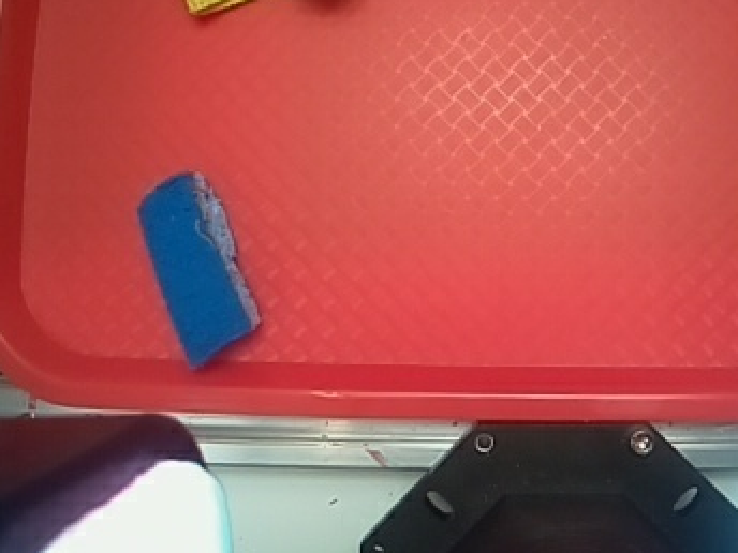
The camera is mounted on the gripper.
Let me know the length of the blue-and-white sponge near x=200, y=266. Use meters. Leave out the unit.
0.07

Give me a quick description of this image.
A red tray with a textured surface holds a blue spongy block with a ragged pale side, with part of a yellow item at the top edge and black hardware along the bottom.

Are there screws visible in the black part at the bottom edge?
Yes, the black part has screws in it.

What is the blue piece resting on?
The blue piece is lying on the red tray.

I'd like the distance from the camera to the red tray near x=500, y=367. Use meters. Leave out the unit.
0.29

Estimate the blue-and-white sponge near x=200, y=266's real width, not how big it looks in the image. Use meters. Leave out the unit.
0.03

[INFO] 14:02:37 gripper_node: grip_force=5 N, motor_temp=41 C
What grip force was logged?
5 N

